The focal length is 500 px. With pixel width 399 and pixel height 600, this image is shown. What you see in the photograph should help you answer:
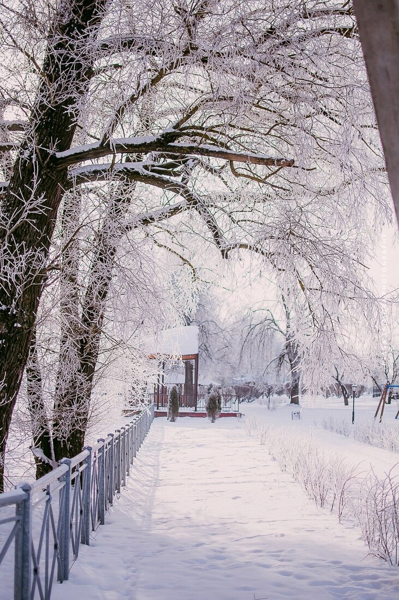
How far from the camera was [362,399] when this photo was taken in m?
49.2

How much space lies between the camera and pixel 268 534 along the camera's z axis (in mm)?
5473

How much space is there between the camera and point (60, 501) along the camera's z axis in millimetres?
3787

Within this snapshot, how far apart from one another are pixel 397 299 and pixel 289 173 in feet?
6.56

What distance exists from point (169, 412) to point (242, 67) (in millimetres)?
19567

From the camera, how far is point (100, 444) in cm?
580

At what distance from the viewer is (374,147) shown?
253 inches

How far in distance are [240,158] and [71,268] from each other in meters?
2.92

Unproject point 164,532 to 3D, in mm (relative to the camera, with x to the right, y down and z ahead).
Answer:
(-397, 2645, 5648)

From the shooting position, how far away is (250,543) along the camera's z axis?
5.14 m

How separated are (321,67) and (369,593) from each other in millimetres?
4569

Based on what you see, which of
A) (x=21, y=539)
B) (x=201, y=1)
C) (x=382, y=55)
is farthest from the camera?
(x=201, y=1)

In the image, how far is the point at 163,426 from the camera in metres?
20.1

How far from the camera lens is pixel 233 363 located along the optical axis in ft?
146

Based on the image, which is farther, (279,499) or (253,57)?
(279,499)

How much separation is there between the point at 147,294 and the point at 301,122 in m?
2.57

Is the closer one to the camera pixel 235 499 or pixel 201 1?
pixel 201 1

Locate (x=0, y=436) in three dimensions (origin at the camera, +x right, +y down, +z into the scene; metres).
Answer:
(-1.92, 1.31, 4.79)

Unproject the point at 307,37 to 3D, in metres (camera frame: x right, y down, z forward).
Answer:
(0.97, -2.36, 4.47)

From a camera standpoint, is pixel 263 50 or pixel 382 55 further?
pixel 263 50

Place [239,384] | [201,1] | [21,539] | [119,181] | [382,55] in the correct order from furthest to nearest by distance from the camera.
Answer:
[239,384]
[119,181]
[201,1]
[21,539]
[382,55]

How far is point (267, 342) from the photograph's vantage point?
1334 inches

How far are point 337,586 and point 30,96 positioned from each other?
6.03m
